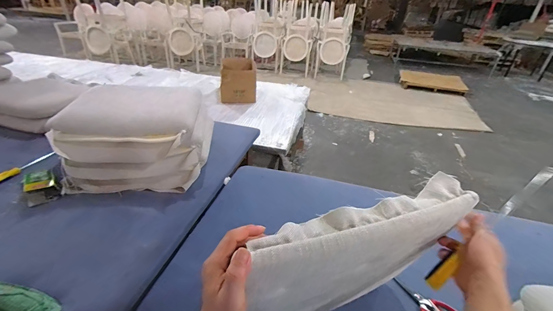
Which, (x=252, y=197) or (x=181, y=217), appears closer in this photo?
(x=181, y=217)

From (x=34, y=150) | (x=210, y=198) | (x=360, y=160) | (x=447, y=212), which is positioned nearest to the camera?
(x=447, y=212)

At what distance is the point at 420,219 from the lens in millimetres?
409

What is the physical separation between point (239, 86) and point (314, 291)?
5.939 feet

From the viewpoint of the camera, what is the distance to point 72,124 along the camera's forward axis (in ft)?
2.84

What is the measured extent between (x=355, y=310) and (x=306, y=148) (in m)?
2.22

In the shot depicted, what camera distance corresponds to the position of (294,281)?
0.40 meters

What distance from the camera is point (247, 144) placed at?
1263 millimetres

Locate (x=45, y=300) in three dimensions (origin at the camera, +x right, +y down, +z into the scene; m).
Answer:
(-0.512, 0.321, 0.597)

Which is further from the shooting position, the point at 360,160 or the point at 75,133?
the point at 360,160

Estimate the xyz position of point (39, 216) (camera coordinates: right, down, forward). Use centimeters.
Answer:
(-72.1, 18.5, 81.9)

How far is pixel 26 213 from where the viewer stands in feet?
2.69

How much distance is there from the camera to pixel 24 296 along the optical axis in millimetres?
605

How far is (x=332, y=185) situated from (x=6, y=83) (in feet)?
5.86

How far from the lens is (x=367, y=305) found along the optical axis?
0.66 meters

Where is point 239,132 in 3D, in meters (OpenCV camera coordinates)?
(-0.179, -0.112, 1.306)

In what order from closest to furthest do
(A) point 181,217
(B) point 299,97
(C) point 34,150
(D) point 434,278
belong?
(D) point 434,278 → (A) point 181,217 → (C) point 34,150 → (B) point 299,97

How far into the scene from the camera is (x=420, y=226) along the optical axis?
0.41m

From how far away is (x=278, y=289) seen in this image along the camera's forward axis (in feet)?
1.31

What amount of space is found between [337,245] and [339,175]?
2227 millimetres

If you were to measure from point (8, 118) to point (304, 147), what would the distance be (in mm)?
2201

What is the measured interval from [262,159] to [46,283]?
80.30 inches

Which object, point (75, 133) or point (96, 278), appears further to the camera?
point (75, 133)
